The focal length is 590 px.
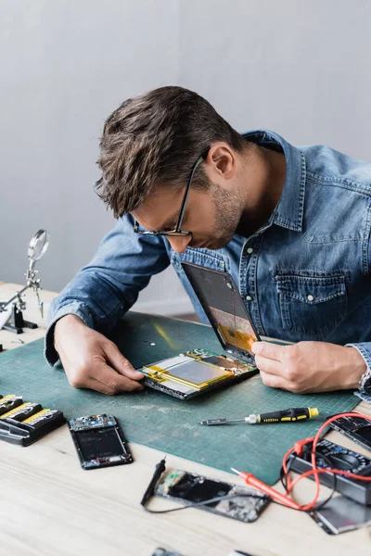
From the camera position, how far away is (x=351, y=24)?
2854mm

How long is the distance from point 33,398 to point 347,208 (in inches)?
33.2

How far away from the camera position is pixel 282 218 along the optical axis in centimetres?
140

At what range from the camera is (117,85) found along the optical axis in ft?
9.22

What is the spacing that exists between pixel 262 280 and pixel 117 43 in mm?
1762

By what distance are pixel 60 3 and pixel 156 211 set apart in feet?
5.89

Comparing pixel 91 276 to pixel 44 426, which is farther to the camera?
pixel 91 276

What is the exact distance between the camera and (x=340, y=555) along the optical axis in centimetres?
74

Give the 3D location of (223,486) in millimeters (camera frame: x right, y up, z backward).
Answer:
(56, -311, -877)

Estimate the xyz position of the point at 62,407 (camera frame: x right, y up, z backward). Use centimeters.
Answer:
(-24, -25, -115)

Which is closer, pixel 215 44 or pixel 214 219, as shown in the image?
pixel 214 219

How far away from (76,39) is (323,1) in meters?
1.19

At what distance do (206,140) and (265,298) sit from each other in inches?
18.2

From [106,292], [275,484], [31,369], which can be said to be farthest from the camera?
[106,292]

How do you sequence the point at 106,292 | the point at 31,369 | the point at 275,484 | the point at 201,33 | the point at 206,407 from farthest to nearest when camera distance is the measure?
the point at 201,33
the point at 106,292
the point at 31,369
the point at 206,407
the point at 275,484

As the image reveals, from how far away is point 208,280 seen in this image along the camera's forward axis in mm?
1307

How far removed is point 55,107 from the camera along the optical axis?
271cm

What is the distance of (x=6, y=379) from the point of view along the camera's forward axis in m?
1.28

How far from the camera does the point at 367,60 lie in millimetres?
2879

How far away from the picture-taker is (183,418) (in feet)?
3.59

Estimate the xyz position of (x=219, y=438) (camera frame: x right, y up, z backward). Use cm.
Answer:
(6, -28, -102)

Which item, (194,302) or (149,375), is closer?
(149,375)

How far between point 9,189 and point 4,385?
1.66 m
